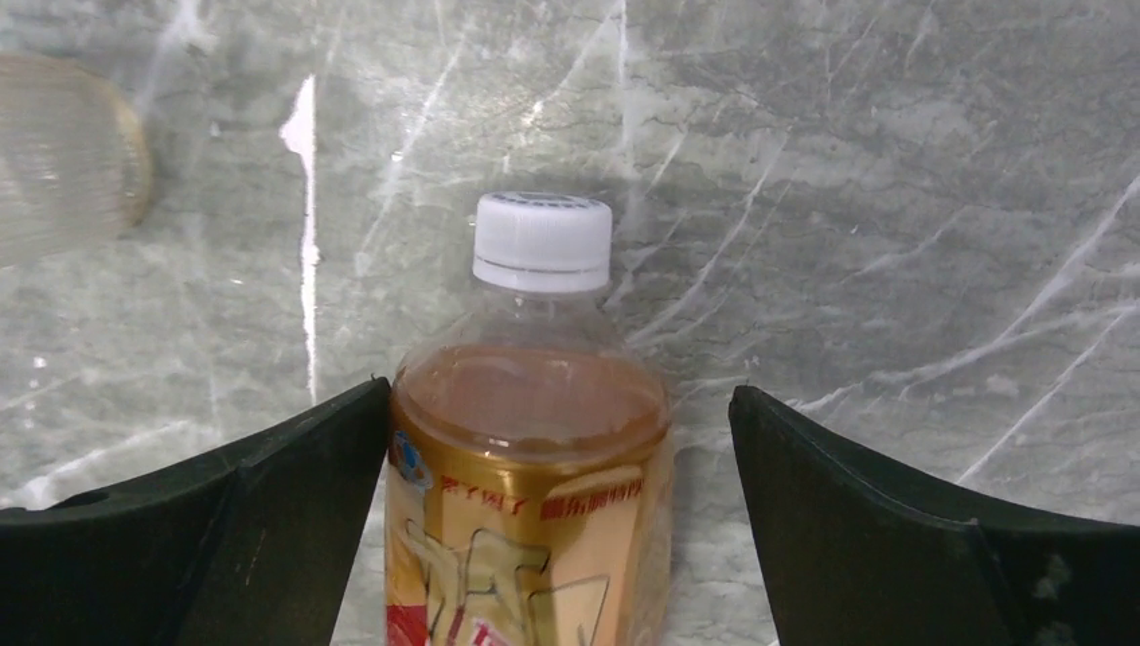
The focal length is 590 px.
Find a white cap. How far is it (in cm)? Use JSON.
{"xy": [543, 232], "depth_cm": 13.5}
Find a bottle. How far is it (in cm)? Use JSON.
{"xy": [528, 518], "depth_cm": 12.1}
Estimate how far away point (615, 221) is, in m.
0.16
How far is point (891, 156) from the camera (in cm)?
14.2
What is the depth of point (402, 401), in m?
0.14
